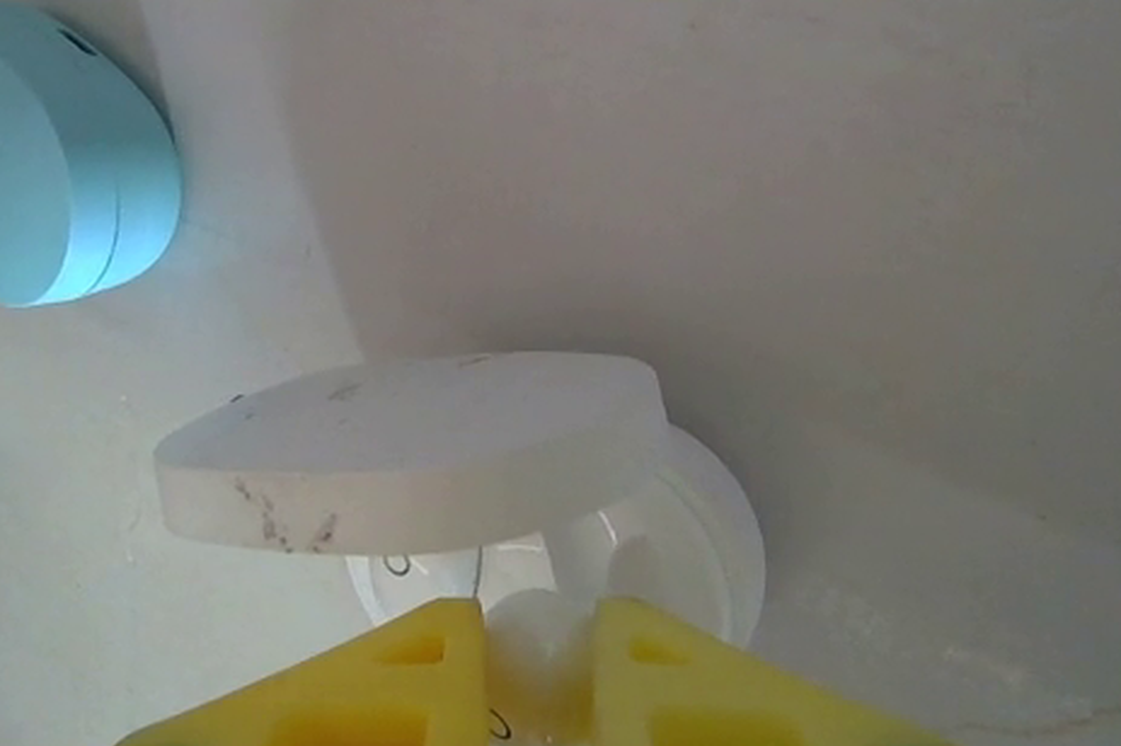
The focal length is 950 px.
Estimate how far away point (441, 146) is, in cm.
13.3
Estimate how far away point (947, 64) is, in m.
0.098
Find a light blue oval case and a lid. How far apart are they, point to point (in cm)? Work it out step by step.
Light blue oval case: pixel (18, 148), depth: about 14.2 cm
Lid: pixel (444, 451), depth: about 8.5 cm
Offset across the image: about 7.8 cm
Depth offset = 14.2 - 8.5 = 5.7 cm
Distance = sqrt(offset across the image^2 + depth offset^2) = sqrt(7.8^2 + 5.7^2) = 9.7 cm
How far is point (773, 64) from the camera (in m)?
0.107
